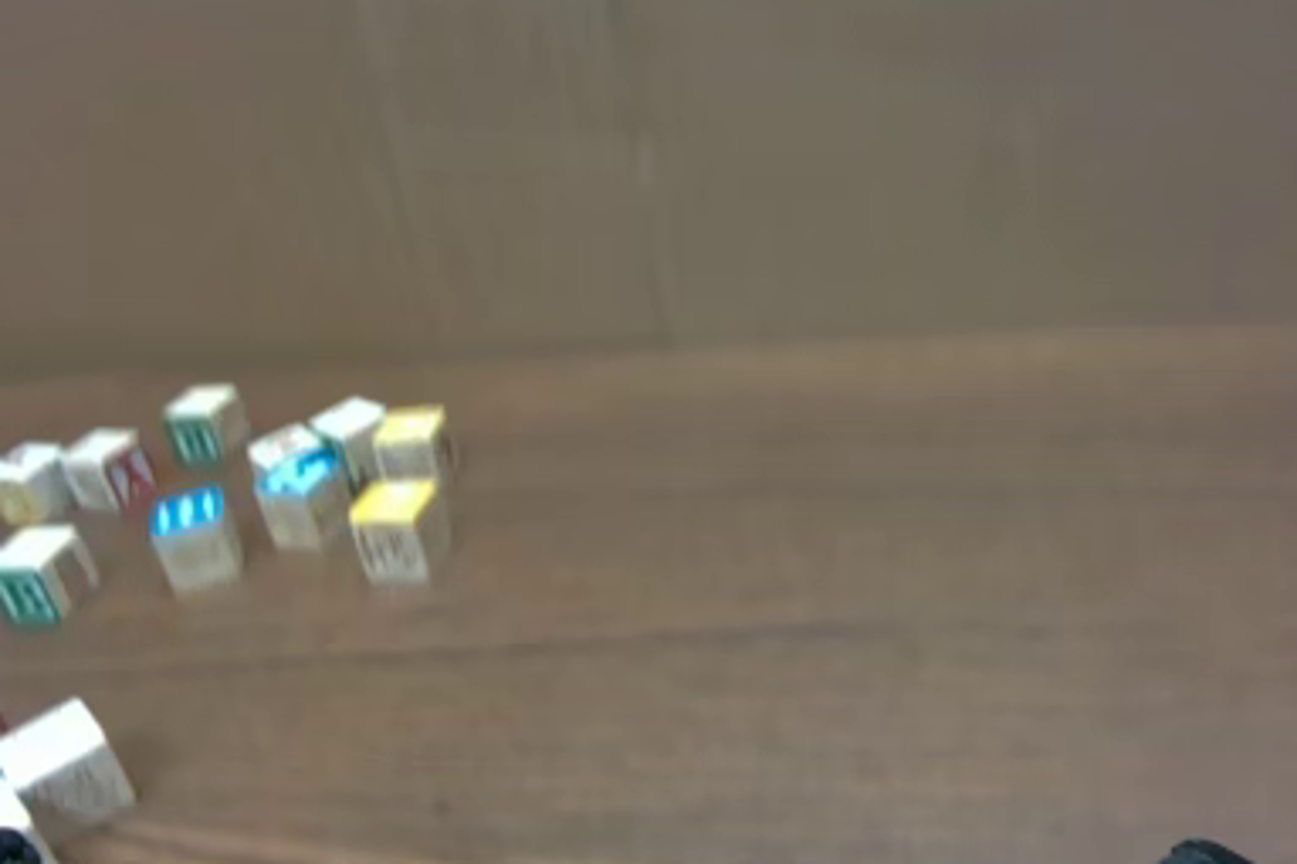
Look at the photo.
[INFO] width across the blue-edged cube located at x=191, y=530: 4 cm
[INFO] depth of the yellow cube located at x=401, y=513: 45 cm
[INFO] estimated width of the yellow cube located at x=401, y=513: 4 cm
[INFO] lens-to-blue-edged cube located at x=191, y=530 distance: 48 cm
